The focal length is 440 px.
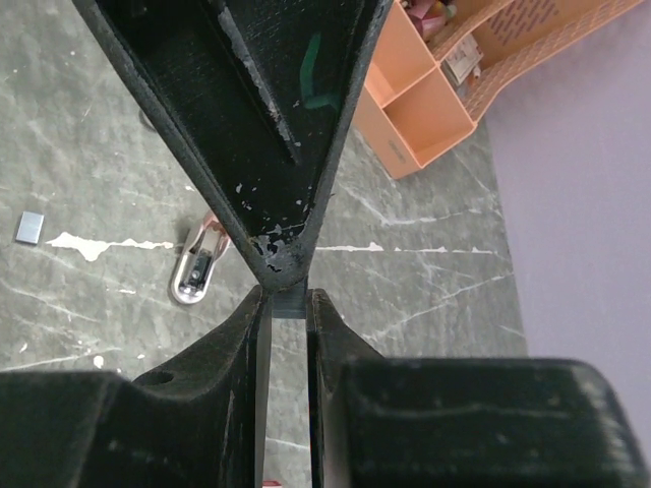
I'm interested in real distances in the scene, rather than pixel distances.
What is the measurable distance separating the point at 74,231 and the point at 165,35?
0.862 ft

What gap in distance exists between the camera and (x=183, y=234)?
35.6cm

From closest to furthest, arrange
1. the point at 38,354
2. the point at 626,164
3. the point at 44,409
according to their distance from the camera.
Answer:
the point at 44,409 → the point at 38,354 → the point at 626,164

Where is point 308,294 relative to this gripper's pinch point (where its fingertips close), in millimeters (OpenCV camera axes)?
(7, -3, -16)

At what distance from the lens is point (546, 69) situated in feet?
2.11

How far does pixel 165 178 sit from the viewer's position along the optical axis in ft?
1.17

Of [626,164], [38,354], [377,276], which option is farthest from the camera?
[626,164]

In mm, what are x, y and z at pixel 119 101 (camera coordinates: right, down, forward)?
(-165, -114, 345)

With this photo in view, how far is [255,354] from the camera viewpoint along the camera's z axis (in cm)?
9.6

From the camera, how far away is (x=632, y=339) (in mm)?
555

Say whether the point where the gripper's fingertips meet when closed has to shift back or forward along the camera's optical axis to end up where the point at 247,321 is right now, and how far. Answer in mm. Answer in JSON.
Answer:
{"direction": "back", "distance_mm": 43}

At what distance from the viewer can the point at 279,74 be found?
0.10 meters

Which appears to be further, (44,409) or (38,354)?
(38,354)

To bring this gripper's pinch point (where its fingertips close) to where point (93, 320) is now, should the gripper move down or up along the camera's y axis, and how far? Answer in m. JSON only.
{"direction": "down", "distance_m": 0.036}

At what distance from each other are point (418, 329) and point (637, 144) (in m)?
0.36

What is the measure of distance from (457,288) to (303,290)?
1.535 feet

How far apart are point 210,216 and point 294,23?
0.865ft

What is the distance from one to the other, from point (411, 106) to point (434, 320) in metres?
0.26

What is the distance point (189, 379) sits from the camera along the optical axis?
7.0 centimetres

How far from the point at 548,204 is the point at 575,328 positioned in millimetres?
174

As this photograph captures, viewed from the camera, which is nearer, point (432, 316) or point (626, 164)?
point (432, 316)

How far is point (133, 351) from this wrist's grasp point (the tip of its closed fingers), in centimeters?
21.8

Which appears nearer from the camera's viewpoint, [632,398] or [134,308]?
[134,308]

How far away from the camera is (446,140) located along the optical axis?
52.2 centimetres

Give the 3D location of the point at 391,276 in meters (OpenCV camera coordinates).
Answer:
(0.073, 0.036, 0.499)

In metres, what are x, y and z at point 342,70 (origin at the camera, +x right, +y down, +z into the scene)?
(0.004, -0.040, 0.101)

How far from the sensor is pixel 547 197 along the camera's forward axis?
637 millimetres
